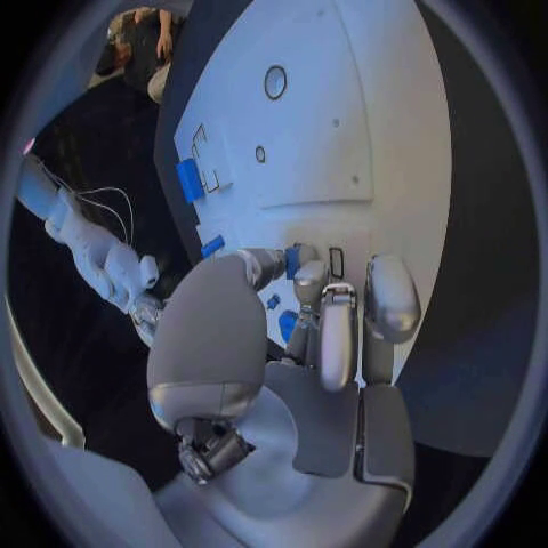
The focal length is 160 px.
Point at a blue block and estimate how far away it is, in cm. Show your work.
Position in the image: (188, 177)
Opposite edges: (184, 160), (196, 199)
Span in pixels = sqrt((196 - 184)**2 + (199 - 160)**2) = 41 px
Actual span ~ 6.2 cm
Depth = focal length * actual span / span in pixels = 160 * 6.2 / 41 = 24.2 cm
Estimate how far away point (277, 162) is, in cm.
12.1
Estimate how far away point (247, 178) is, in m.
0.162
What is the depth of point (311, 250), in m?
0.135
